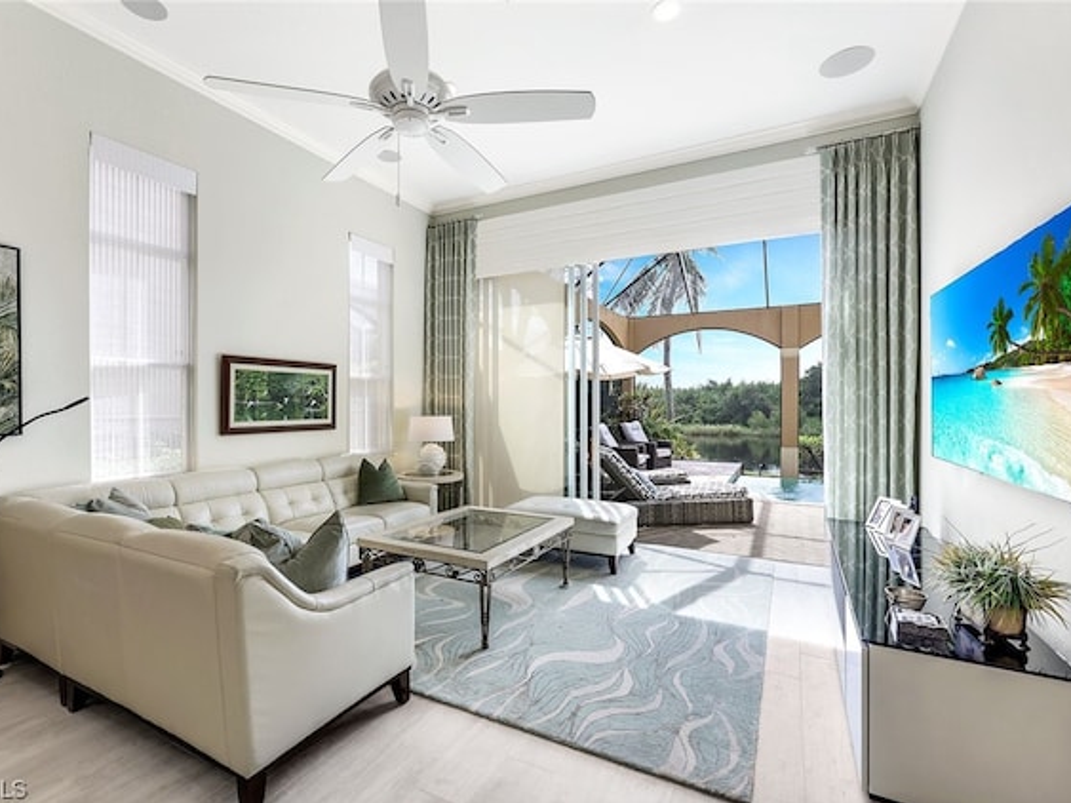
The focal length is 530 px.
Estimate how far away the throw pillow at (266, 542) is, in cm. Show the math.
Opposite edges: (243, 524), (294, 556)
True size ~ 22.4 cm
Apparent size = sqrt((294 - 243)**2 + (556 - 524)**2) = 60 px
Distance from the camera = focal length * true size / apparent size = 530 * 22.4 / 60 = 197.9 cm
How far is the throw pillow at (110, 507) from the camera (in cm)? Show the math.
Opposite edges: (79, 505), (151, 515)
True size ~ 33.6 cm
Apparent size = sqrt((151 - 79)**2 + (515 - 505)**2) = 73 px
Distance from the camera = focal length * true size / apparent size = 530 * 33.6 / 73 = 243.9 cm
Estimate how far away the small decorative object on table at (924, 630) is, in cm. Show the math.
Opposite edges: (888, 625), (951, 637)
True size ~ 19.7 cm
Apparent size = sqrt((951 - 888)**2 + (637 - 625)**2) = 64 px
Distance from the camera = focal length * true size / apparent size = 530 * 19.7 / 64 = 163.1 cm
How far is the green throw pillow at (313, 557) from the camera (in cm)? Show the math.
Opposite edges: (282, 574), (342, 516)
True size ~ 30.1 cm
Apparent size = sqrt((342 - 282)**2 + (574 - 516)**2) = 83 px
Distance from the camera = focal length * true size / apparent size = 530 * 30.1 / 83 = 192.2 cm
